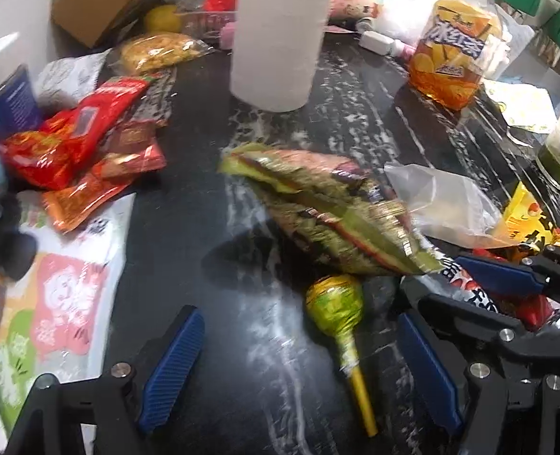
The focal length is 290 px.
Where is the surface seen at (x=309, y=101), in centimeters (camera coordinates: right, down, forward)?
(2.7, -11.9, 25.7)

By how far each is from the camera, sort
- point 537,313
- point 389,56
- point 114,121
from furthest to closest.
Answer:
point 389,56 > point 114,121 > point 537,313

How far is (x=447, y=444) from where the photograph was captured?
101 mm

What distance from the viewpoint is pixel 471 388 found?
0.059m

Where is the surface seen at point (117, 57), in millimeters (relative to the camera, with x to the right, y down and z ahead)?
(-183, -187, 247)

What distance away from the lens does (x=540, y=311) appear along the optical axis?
0.111m

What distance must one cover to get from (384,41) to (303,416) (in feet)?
1.602

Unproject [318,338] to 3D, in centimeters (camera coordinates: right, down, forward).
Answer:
(1.8, 5.3, 13.3)

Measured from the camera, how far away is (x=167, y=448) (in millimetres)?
93

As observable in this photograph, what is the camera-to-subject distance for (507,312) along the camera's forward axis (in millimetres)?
130

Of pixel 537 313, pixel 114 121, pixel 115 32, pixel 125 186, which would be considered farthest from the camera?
pixel 115 32

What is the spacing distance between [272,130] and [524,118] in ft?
1.385

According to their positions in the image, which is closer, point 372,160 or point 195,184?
point 195,184

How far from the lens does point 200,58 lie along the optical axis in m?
0.289

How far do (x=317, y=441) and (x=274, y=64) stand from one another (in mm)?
247

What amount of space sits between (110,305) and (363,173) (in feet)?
0.446

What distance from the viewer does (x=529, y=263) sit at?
0.117m

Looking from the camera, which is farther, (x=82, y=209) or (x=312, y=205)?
(x=82, y=209)

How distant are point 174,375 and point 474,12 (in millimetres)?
407

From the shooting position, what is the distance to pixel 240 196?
0.177 meters

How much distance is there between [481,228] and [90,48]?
17.81 inches

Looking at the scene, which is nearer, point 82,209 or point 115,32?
point 82,209

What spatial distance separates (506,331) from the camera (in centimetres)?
8.8
